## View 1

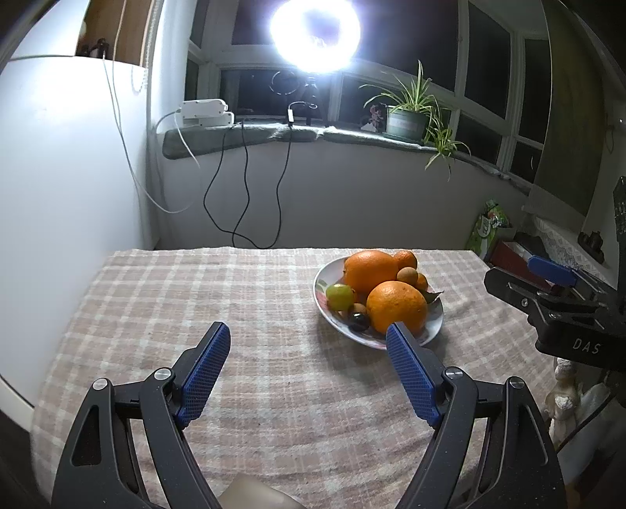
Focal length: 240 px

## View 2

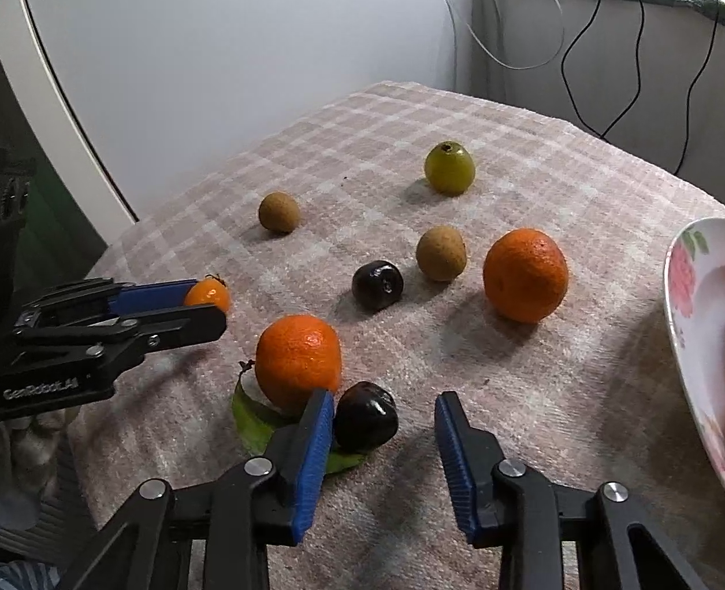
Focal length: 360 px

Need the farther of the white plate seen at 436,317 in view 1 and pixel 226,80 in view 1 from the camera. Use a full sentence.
When the white plate seen at 436,317 in view 1 and pixel 226,80 in view 1 are compared by camera distance, the farther is pixel 226,80 in view 1.

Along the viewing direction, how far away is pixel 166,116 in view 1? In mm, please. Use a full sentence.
Relative to the camera, pixel 166,116 in view 1 sits at a depth of 482 millimetres.

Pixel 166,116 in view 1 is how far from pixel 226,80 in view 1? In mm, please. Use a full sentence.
The 3D distance between pixel 226,80 in view 1 and pixel 166,116 in view 1 comes to 819 millimetres.

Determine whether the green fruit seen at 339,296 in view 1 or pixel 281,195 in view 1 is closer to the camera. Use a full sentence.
Between pixel 281,195 in view 1 and the green fruit seen at 339,296 in view 1, the nearer to the camera turns out to be the green fruit seen at 339,296 in view 1.

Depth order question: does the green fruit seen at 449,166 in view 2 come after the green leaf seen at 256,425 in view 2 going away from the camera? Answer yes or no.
yes

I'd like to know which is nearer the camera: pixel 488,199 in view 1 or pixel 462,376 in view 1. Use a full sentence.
Of pixel 488,199 in view 1 and pixel 462,376 in view 1, the lower depth value goes to pixel 462,376 in view 1.

